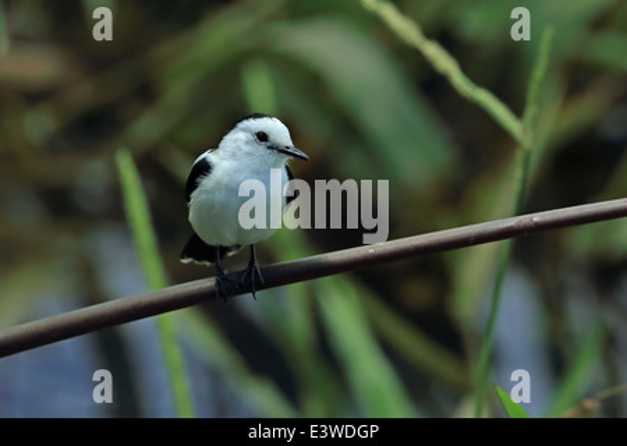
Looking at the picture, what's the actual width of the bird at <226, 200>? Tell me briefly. 5.7 cm, roughly.
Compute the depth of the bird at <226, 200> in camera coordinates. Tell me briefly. Roughly 85.6 cm from the viewpoint.
